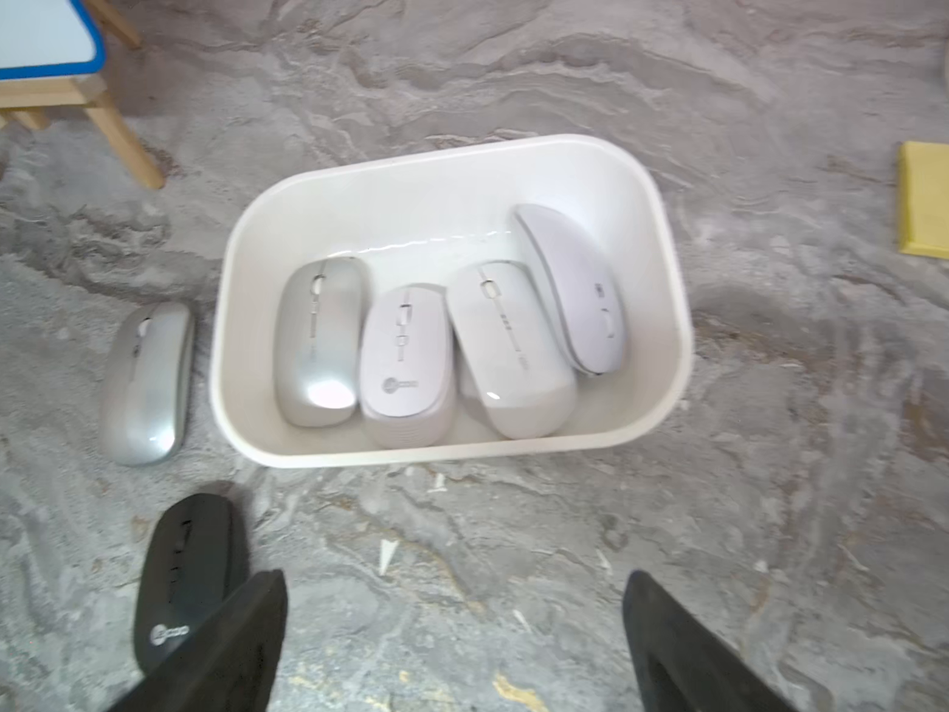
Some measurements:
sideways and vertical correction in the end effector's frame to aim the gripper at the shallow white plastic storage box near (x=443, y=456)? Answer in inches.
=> left: 0.3, down: 1.6
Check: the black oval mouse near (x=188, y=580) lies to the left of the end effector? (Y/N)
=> Y
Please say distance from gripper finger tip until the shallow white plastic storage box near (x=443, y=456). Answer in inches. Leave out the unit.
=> 4.1
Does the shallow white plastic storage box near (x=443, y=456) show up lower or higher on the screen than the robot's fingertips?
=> higher
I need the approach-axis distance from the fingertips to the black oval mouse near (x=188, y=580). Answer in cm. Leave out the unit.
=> 9.0
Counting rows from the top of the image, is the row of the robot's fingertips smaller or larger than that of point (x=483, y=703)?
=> smaller
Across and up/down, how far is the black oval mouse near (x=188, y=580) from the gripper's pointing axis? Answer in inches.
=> left: 5.9, down: 4.7
